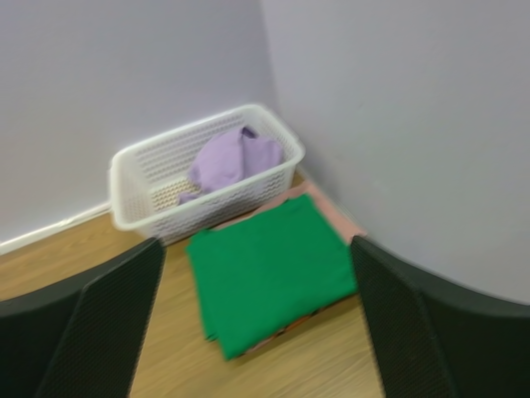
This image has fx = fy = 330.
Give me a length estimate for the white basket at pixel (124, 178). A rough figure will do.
357 millimetres
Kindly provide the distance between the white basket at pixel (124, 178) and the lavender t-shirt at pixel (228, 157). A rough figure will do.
206 millimetres
